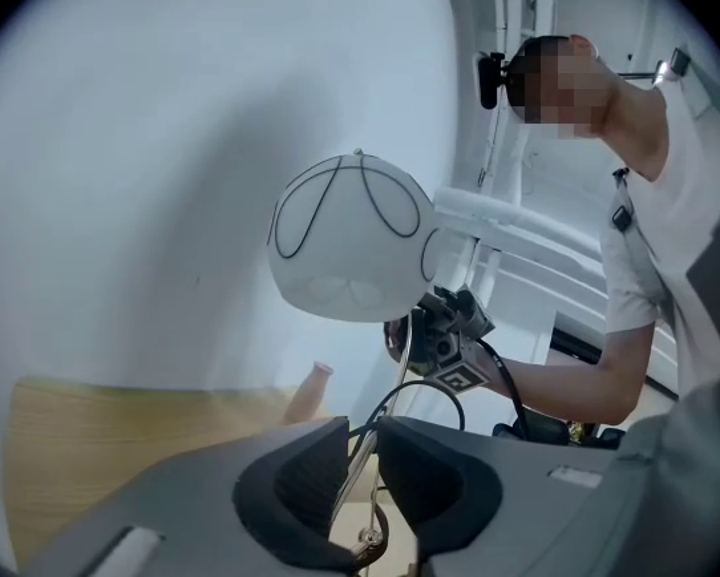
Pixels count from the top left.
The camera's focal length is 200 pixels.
Next: point <458, 362> or point <496, 419>, which is closer to the camera? Answer in a sentence. Of the two, point <458, 362> and point <496, 419>, the one nearest the camera is point <458, 362>.
Estimate the depth separation of point <279, 371> relative to point <246, 341>. In centimetres, please. Answer in a sentence. Depth-wise, point <279, 371> exceeds point <246, 341> by 11.9 cm.
how much further is point <303, 137> than point <469, 382> from the cam
In centimetres, please. Answer in a sentence. How much farther point <303, 137> is than point <469, 382> from the camera: 8.3 cm.
Find the depth of point <508, 262>. In centimetres, please. Answer in a sentence. Along the camera's viewing axis, point <508, 262> is 140.2 cm out.
Find the distance between point <279, 371> and point <458, 362>. In centimetres, please. Answer in a sentence. Going straight from point <279, 371> to point <458, 362> covers 43.9 cm.
